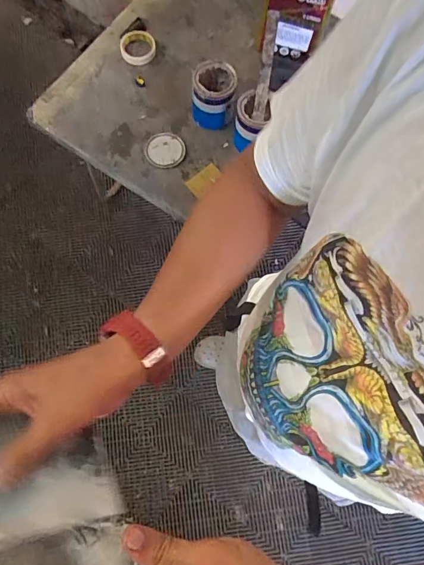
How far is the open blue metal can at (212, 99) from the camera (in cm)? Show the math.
Edges: (217, 60), (212, 130)
True span ≈ 17.4 cm
Apparent span = √((217 - 212)² + (130 - 60)²) = 70 px
Focal length ≈ 410 px
Distance from the camera = focal length · true span / apparent span = 410 · 17.4 / 70 = 101.9 cm
